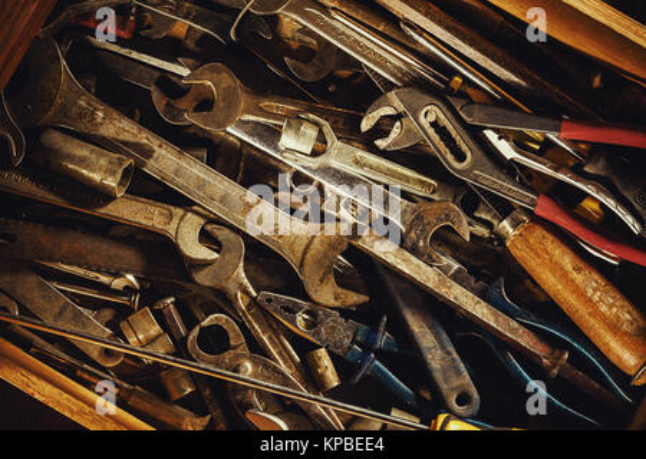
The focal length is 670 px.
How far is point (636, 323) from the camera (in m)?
0.509
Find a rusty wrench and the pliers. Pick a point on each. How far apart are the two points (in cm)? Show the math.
Rusty wrench: pixel (253, 313), depth ≈ 53.4 cm
Pliers: pixel (343, 342), depth ≈ 53.4 cm
Difference across the image ≈ 7.6 cm
Depth difference = 53.4 - 53.4 = 0.0 cm
Straight-line distance = √(difference across the image² + depth difference²) = √(7.6² + 0.0²) = 7.6 cm
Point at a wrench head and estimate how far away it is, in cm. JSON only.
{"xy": [325, 273], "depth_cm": 53.0}
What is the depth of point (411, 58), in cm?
51.9
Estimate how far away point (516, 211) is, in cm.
52.3
